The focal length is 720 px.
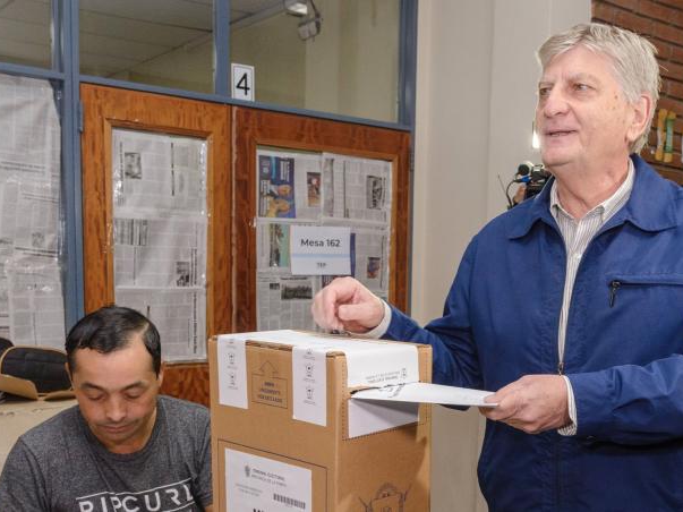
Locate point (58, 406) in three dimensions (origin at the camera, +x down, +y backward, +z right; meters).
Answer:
(0.38, -1.79, -0.72)

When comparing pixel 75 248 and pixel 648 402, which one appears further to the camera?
pixel 75 248

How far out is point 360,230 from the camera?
11.2 ft

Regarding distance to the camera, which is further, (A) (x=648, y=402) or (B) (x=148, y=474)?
(B) (x=148, y=474)

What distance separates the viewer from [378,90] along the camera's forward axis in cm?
359

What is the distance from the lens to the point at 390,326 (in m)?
1.27

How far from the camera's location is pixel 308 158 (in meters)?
3.22

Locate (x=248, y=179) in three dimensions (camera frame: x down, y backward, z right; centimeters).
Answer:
(-32, -301, -39)

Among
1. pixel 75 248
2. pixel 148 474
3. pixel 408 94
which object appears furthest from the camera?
pixel 408 94

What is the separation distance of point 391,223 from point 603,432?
8.26ft

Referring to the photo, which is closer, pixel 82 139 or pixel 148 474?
pixel 148 474

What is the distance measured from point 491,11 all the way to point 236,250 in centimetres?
159

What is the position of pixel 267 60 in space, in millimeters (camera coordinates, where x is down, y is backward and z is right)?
(-875, -3202, -331)

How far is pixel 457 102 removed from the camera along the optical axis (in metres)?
3.47

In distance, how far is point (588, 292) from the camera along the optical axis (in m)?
1.21

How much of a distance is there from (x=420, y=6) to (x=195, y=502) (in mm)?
2776

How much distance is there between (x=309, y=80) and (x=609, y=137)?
2.32 meters

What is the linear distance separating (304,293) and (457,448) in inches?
39.3

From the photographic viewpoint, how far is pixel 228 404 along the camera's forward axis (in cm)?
109

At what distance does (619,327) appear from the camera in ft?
3.84

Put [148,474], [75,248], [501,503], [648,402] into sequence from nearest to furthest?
[648,402] → [501,503] → [148,474] → [75,248]

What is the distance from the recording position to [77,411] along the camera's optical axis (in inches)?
62.0

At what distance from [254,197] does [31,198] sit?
91 centimetres
